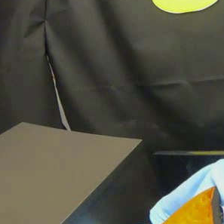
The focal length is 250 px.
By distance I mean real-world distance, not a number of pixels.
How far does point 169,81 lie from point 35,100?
1.977ft

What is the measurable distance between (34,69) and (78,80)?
218 mm

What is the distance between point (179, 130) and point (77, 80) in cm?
50.3

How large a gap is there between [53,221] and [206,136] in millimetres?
792

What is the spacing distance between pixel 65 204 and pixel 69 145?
0.168 meters

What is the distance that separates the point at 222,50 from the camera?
2.487ft

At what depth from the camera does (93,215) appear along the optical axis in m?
0.300

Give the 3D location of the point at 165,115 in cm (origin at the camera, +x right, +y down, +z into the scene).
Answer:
(21.7, 1.4, 98.6)

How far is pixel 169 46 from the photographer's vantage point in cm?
87.0

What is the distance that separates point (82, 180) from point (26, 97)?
2.672 ft

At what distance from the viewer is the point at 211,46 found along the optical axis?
0.776m

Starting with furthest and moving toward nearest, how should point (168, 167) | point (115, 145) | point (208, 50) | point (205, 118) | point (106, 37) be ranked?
point (106, 37) > point (205, 118) > point (208, 50) > point (115, 145) > point (168, 167)

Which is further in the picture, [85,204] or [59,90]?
[59,90]

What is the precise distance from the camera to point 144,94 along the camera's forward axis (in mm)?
1001

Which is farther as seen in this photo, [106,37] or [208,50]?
[106,37]

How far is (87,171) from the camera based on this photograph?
0.352 m

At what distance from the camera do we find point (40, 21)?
1.034 meters

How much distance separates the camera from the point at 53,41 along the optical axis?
106.0cm

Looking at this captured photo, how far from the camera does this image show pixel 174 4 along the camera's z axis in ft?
2.654

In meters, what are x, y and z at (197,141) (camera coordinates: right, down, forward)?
(0.337, 0.139, 0.952)

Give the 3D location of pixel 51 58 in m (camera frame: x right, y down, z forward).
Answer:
(-0.293, -0.255, 1.087)

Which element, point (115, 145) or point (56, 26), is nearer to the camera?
point (115, 145)

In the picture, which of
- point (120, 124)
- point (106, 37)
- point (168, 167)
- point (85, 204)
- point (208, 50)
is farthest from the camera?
point (120, 124)
